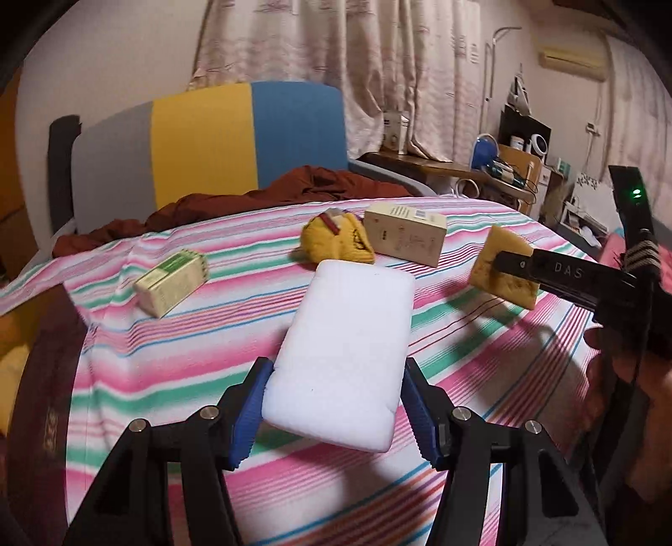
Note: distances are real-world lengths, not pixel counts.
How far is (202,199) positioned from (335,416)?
1.399 feet

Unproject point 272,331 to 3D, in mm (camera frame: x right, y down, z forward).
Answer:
(-46, 28, 188)

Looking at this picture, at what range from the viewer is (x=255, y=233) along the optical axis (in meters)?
0.329

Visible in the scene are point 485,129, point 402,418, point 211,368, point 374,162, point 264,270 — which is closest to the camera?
point 402,418

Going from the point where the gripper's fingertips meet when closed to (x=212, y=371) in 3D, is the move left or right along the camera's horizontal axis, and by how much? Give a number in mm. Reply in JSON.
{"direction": "left", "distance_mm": 80}

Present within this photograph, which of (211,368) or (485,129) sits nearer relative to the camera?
(211,368)

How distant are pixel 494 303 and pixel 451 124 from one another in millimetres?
1464

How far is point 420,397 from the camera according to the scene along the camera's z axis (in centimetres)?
8.2

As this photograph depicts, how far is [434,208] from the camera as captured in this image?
47.3 centimetres

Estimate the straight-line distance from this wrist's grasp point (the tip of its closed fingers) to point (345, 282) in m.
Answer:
0.041

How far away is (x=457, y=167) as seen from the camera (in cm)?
104.7

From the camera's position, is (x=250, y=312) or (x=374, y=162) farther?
(x=374, y=162)

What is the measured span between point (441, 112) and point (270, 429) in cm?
159.8

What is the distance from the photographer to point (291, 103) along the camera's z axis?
0.770 meters

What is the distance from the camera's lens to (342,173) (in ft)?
2.325

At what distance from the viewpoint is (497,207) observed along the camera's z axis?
0.580 meters

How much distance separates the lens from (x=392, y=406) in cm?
9.3

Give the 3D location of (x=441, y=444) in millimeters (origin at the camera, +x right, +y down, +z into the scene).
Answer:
(32, 44, 62)

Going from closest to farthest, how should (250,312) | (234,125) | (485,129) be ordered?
(250,312)
(234,125)
(485,129)

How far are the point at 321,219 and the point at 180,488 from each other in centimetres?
25.0

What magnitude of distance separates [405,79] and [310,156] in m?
0.692

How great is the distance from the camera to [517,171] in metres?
1.480

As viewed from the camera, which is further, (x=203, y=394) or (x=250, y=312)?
(x=250, y=312)

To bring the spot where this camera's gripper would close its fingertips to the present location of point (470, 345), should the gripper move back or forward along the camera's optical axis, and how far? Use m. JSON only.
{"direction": "forward", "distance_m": 0.055}

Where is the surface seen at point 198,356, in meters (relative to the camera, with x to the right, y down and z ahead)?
(-0.096, 0.045, 0.160)

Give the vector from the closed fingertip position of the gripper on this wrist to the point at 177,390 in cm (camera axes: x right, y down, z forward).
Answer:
(-10.1, 2.8, 0.6)

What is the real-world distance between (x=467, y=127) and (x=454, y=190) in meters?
0.684
